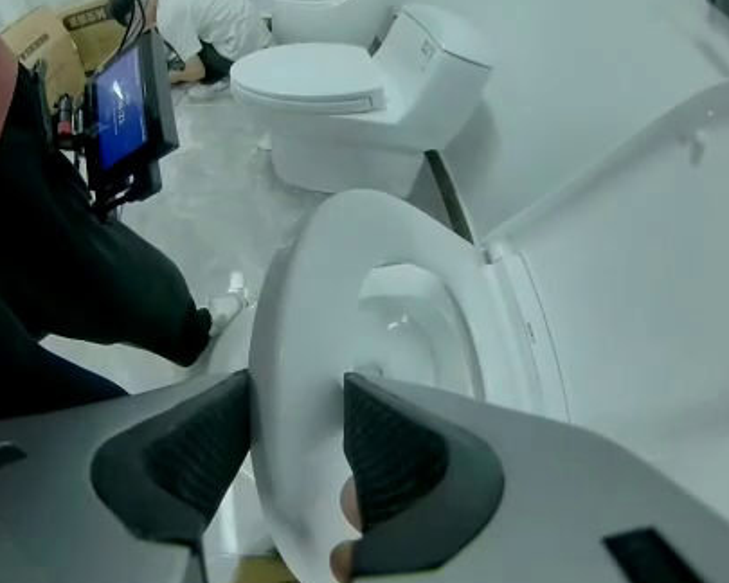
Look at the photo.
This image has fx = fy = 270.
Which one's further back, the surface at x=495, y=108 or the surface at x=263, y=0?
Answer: surface at x=263, y=0
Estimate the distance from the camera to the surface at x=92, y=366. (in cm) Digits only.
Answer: 54.6
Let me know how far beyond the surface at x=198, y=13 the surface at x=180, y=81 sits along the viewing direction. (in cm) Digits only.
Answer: 31.9
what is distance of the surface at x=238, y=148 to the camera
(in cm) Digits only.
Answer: 91.9
